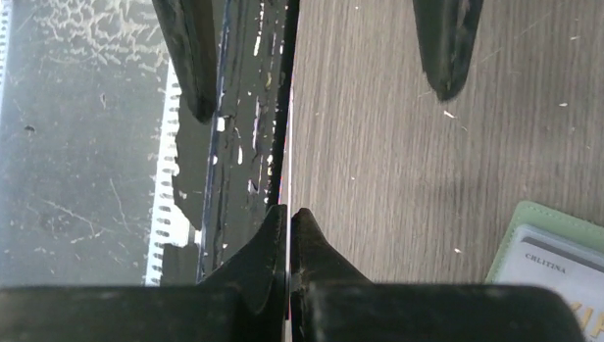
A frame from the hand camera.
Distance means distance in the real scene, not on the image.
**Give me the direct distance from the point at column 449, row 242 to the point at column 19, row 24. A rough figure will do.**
Roughly 599 millimeters

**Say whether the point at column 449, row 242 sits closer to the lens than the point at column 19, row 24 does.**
Yes

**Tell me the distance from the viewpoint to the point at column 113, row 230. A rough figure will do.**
Roughly 412 millimeters

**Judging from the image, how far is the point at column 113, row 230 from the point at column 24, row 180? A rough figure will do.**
Roughly 195 millimeters

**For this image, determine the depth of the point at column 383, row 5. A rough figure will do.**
Roughly 276 millimeters

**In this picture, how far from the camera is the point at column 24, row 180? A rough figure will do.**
Roughly 516 millimeters

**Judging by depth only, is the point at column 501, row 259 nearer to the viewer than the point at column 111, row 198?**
Yes

